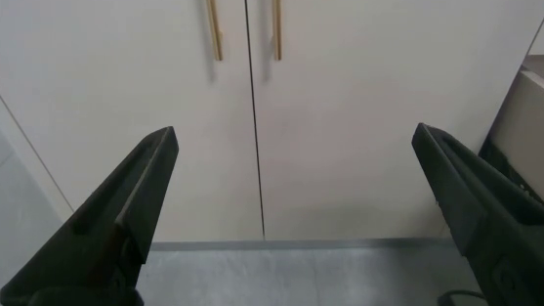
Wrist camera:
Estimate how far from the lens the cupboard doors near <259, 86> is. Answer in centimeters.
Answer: ~47.9 cm
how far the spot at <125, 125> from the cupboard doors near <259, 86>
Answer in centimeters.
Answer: ~23.4 cm
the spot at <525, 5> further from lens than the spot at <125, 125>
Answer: no
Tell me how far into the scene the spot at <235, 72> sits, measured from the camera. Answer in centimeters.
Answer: ~46.5 cm
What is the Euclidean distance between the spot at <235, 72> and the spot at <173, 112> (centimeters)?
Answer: ~12.6 cm
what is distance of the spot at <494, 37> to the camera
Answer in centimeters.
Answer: ~43.7 cm
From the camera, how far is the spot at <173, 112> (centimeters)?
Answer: ~50.8 cm
